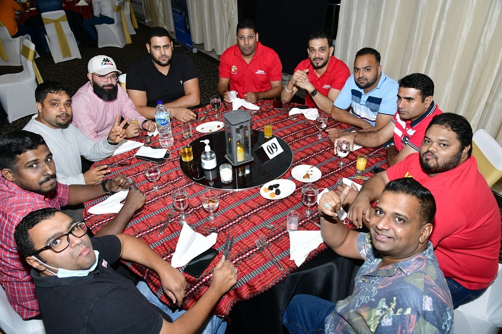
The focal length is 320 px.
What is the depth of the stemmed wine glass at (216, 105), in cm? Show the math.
Edges: (216, 95), (216, 118)
Actual span ≈ 23.2 cm
Span in pixels = 118 - 95 = 23 px
Distance from the camera = focal length · actual span / span in pixels = 320 · 23.2 / 23 = 322.8 cm
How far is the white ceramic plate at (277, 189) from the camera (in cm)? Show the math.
Edges: (259, 193), (295, 185)
Actual span ≈ 25.8 cm
Span in pixels = √((295 - 259)² + (193 - 185)²) = 37 px
Distance from the camera = focal length · actual span / span in pixels = 320 · 25.8 / 37 = 223.1 cm
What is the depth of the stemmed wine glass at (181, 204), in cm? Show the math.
Edges: (178, 188), (183, 223)
Actual span ≈ 23.9 cm
Span in pixels = √((183 - 178)² + (223 - 188)²) = 35 px
Distance from the camera = focal length · actual span / span in pixels = 320 · 23.9 / 35 = 218.5 cm
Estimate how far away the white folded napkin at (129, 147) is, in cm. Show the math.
Edges: (113, 153), (143, 144)
Actual span ≈ 28.4 cm
Span in pixels = √((143 - 113)² + (153 - 144)²) = 31 px
Distance from the camera = focal length · actual span / span in pixels = 320 · 28.4 / 31 = 293.2 cm
